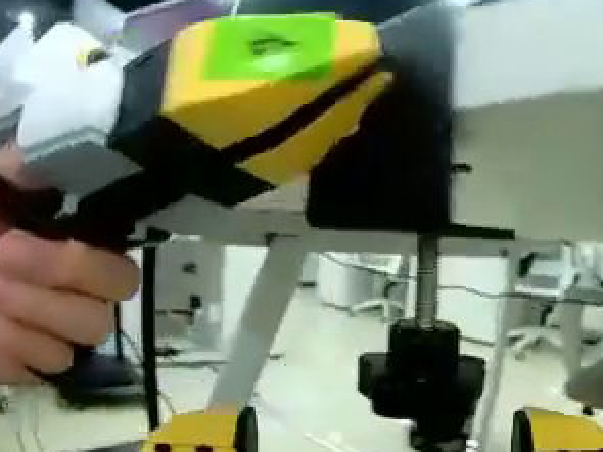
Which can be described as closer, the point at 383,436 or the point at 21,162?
the point at 21,162

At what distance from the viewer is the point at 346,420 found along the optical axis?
1.54 meters

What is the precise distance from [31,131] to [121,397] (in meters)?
1.60

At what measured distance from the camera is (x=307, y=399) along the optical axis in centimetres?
175.7

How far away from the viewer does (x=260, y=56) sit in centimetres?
9.1

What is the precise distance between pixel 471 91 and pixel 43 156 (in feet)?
0.35

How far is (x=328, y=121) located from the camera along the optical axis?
10.5 centimetres

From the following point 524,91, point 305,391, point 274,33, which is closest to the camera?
point 524,91

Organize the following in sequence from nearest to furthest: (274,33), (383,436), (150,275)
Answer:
(274,33)
(150,275)
(383,436)

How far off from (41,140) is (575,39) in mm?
125

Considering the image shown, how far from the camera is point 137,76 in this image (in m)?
0.10

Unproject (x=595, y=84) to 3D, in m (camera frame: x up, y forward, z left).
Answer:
(0.025, 0.060, -0.051)

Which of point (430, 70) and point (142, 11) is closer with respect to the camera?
point (430, 70)

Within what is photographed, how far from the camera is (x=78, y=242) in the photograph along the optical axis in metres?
0.13

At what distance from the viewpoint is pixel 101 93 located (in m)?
0.10

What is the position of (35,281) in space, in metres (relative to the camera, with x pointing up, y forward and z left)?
(-0.019, 0.123, 0.089)

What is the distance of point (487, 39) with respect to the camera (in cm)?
7.9

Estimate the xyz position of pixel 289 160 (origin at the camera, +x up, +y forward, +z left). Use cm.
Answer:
(1.8, 11.6, 0.3)

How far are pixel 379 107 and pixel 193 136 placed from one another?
4.6 cm

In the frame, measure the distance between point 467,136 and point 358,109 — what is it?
2.8 cm

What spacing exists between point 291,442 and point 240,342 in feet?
3.00

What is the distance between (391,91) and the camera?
98 millimetres

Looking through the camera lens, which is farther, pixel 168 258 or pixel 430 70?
pixel 168 258
